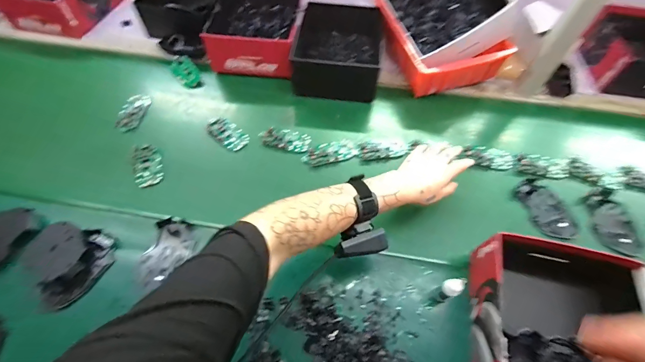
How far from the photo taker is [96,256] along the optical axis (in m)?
0.469

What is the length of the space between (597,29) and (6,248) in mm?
1254

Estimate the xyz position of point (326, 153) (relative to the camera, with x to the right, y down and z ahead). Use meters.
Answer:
(0.008, -0.053, 0.592)

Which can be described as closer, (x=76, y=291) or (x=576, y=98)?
(x=76, y=291)

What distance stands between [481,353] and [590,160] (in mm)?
1008

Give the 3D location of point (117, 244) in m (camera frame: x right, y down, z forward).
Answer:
(-0.325, 0.100, 0.486)

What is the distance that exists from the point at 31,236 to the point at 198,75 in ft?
1.403

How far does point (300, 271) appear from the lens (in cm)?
46.9

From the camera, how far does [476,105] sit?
0.728 m

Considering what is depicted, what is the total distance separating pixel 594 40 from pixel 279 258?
91.4 centimetres

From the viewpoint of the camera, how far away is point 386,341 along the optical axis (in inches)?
16.64

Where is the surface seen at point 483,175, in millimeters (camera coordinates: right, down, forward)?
(307, -10, 584)

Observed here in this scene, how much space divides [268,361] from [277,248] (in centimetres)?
18.5

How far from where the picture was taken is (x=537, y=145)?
4.053ft

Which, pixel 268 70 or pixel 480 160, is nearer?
pixel 480 160

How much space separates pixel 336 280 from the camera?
0.468 metres

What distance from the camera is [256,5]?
0.776m

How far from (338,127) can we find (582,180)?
18.83 inches

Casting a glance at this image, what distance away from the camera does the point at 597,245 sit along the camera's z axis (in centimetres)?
50.5

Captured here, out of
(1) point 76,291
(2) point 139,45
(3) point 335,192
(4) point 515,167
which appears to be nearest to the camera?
(3) point 335,192

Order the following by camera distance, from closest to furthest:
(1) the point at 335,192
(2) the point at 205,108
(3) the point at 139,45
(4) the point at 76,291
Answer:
1. (1) the point at 335,192
2. (4) the point at 76,291
3. (2) the point at 205,108
4. (3) the point at 139,45

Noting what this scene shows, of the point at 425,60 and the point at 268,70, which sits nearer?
the point at 425,60

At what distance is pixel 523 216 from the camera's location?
541 millimetres
